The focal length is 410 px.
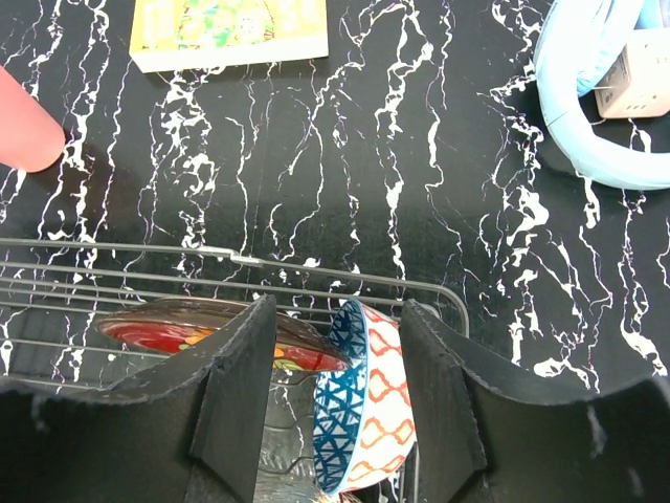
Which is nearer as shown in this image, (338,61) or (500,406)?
(500,406)

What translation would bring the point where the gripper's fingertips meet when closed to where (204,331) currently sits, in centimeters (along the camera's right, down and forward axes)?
(-6.9, 2.0, 6.5)

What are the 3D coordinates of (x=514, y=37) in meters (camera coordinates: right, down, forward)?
(0.180, -0.225, 0.418)

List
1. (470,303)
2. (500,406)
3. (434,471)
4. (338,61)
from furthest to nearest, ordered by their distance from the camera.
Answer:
(338,61) → (470,303) → (434,471) → (500,406)

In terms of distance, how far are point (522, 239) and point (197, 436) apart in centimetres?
35.0

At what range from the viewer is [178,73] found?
426mm

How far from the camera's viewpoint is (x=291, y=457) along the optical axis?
1.076ft

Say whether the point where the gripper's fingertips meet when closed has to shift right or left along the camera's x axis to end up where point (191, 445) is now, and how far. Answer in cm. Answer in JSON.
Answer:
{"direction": "left", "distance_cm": 2.3}

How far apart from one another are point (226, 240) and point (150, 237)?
74 millimetres

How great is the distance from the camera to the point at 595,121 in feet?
1.272

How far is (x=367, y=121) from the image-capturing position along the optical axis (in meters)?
0.401

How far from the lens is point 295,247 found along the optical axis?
372 mm

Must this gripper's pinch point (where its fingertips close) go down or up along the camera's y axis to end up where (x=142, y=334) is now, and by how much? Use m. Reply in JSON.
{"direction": "down", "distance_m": 0.023}

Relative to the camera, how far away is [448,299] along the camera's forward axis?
35.3cm

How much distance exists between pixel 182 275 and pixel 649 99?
0.441 metres

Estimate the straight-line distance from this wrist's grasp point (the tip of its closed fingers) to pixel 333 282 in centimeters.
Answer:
21.3

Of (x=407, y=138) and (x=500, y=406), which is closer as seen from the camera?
(x=500, y=406)

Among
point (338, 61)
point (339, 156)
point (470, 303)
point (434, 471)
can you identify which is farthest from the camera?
point (338, 61)

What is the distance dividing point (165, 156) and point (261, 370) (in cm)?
34.0

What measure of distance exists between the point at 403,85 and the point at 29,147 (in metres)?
0.360

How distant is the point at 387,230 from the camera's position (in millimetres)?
372

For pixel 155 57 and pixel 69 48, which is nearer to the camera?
pixel 155 57

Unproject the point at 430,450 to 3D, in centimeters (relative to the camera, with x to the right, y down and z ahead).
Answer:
(2.2, 4.8, 10.0)

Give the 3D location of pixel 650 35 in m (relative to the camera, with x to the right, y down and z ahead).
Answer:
(0.263, -0.186, 0.343)

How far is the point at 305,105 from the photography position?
16.10 inches

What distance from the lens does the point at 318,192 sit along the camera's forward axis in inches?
15.13

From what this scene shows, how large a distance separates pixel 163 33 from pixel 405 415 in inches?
16.65
